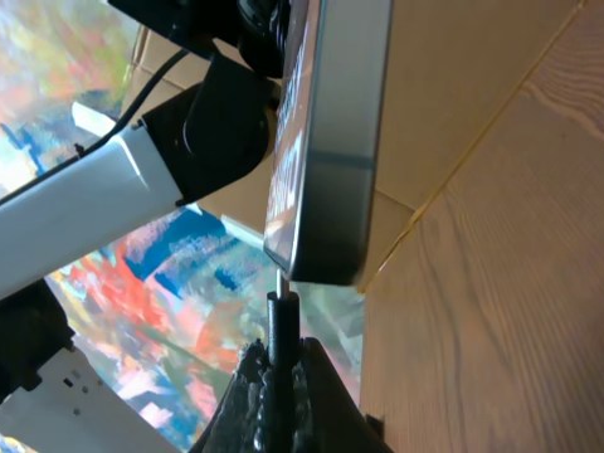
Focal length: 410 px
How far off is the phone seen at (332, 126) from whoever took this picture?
about 53 mm
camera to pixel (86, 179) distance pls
about 230 mm
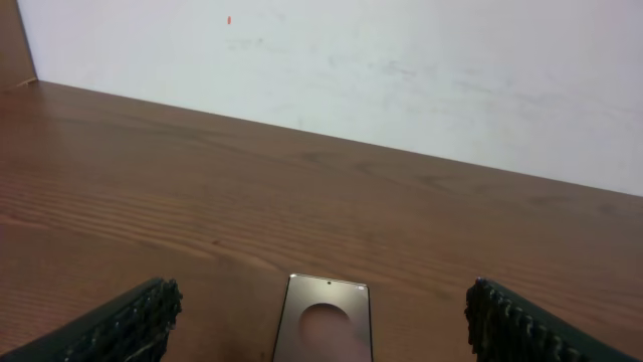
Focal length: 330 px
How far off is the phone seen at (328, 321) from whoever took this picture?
about 276 mm
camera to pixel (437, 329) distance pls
about 294 mm
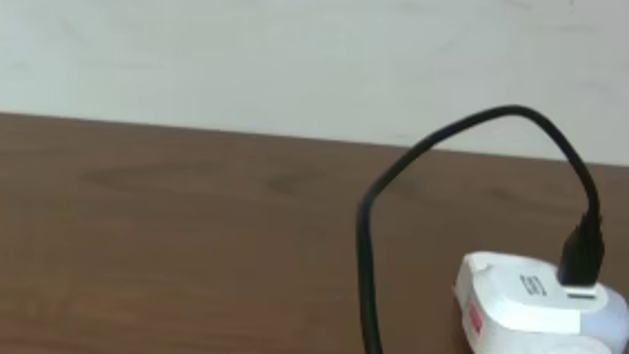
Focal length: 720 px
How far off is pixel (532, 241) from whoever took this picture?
about 504 mm
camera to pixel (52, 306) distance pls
about 377 mm
